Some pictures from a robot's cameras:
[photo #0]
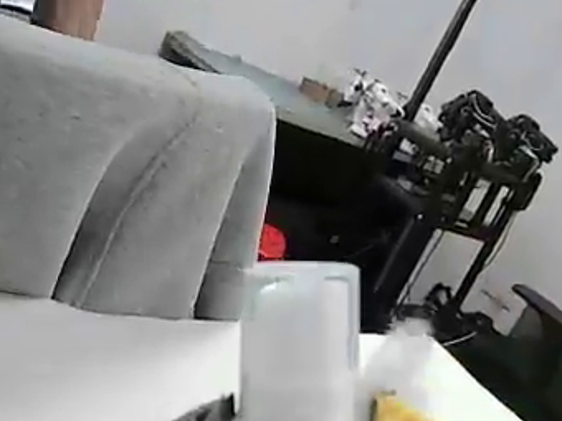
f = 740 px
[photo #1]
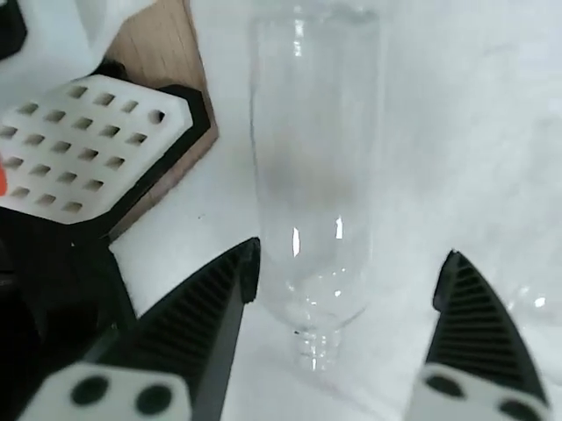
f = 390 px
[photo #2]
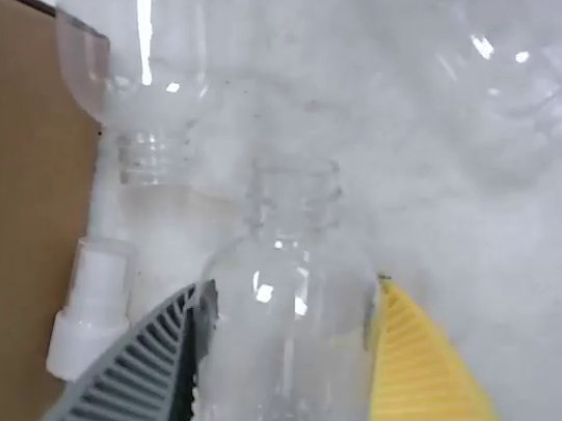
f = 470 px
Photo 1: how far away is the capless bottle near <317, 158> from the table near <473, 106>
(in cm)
It comes to 6.1 centimeters.
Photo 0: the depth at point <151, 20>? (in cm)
It's 265.1 centimeters away.
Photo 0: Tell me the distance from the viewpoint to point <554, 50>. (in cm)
That's 293.6 centimeters.
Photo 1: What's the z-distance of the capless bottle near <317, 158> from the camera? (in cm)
It's roughly 15.4 centimeters from the lens.
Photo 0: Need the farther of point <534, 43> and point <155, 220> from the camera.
It would be point <534, 43>.
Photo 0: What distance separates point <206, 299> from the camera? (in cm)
About 62.4 centimeters.
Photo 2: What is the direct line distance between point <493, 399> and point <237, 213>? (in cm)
My estimate is 9.6 centimeters.
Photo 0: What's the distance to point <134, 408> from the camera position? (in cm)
It's roughly 47.5 centimeters from the lens.
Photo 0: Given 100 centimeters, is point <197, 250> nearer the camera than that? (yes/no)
Yes
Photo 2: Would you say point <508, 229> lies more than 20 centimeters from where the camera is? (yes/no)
No
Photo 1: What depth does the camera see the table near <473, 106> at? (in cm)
Close to 14.7 centimeters.
